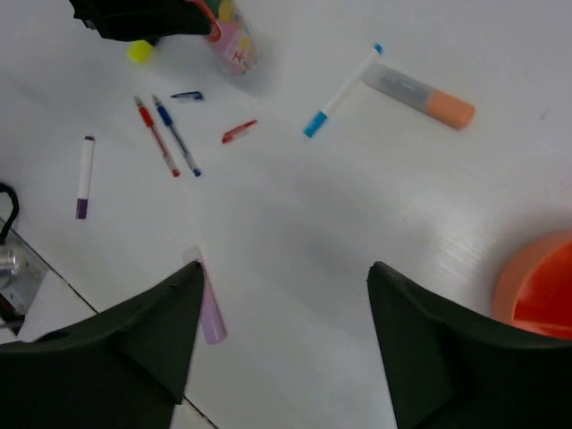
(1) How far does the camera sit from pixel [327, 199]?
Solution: 393 millimetres
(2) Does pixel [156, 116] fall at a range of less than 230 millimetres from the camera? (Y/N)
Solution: N
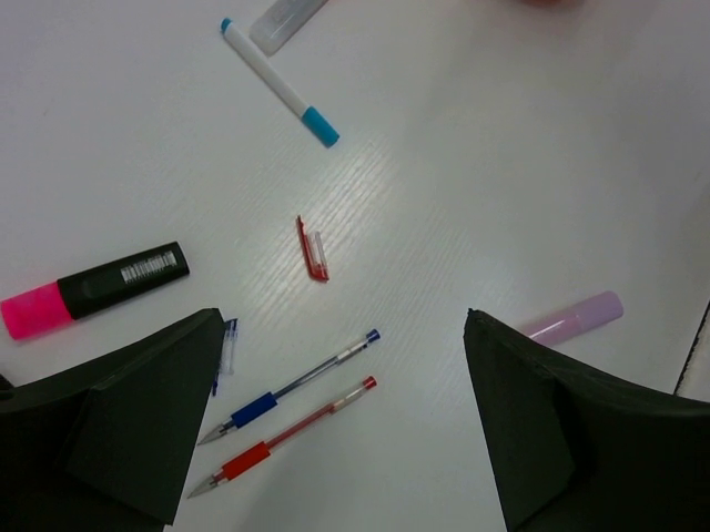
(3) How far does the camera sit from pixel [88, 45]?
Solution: 303 millimetres
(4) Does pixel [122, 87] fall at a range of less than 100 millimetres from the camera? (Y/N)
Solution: N
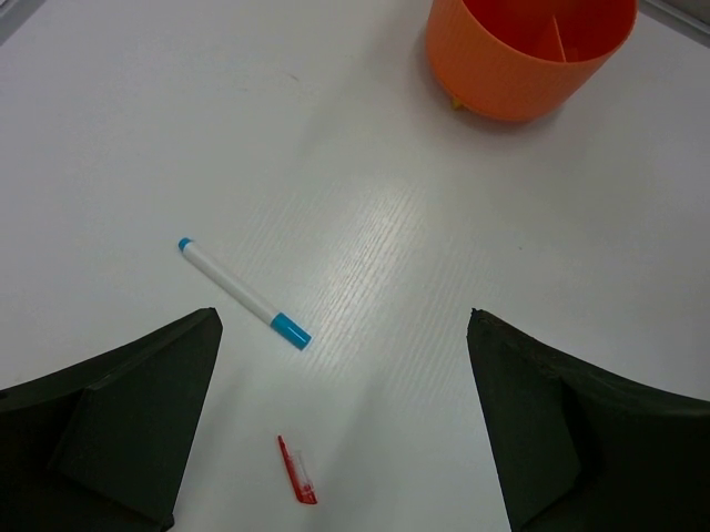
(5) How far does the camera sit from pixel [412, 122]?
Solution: 385 millimetres
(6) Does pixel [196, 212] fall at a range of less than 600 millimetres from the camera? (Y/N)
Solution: Y
